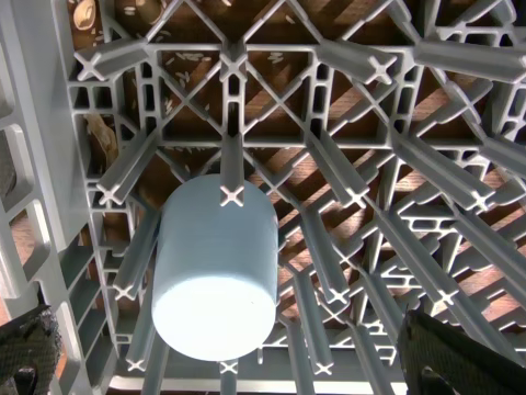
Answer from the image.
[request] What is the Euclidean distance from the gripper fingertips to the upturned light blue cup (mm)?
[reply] Around 65 millimetres
